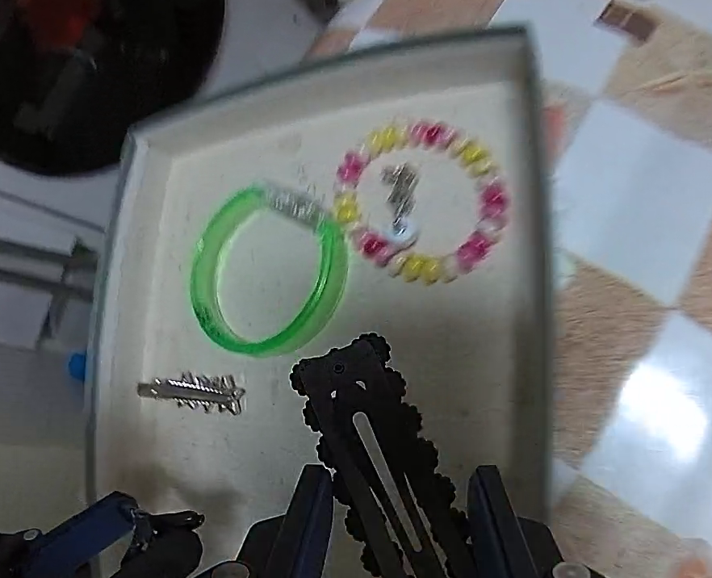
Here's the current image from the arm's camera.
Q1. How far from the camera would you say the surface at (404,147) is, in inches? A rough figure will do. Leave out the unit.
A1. 8

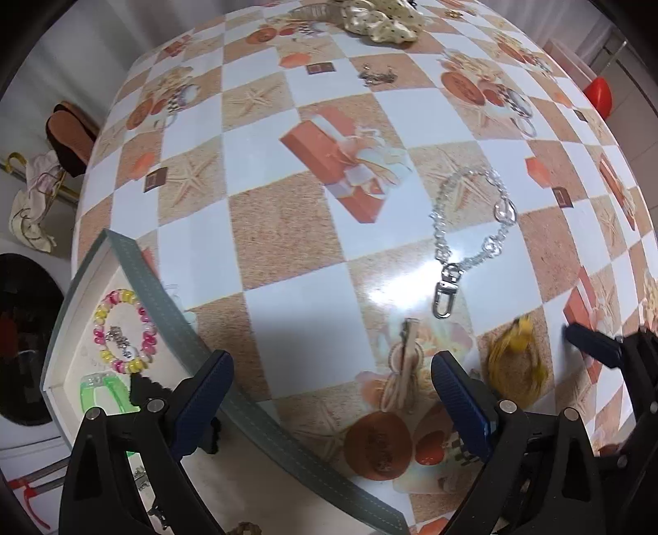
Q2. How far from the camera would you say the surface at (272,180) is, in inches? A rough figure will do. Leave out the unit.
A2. 6

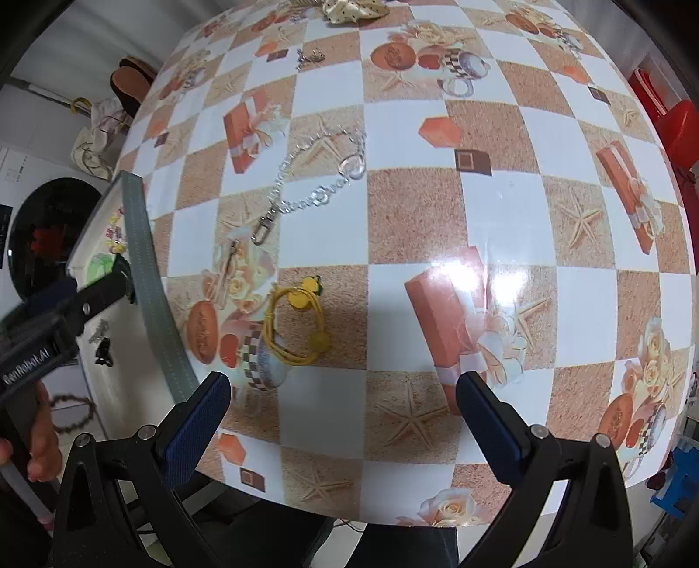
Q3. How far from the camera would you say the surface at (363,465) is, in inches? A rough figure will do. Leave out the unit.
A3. 6

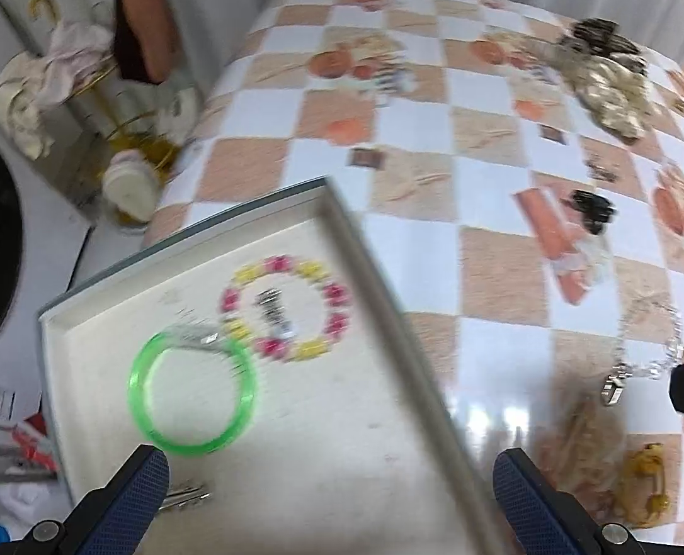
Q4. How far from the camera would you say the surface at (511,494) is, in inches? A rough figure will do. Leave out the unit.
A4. 3

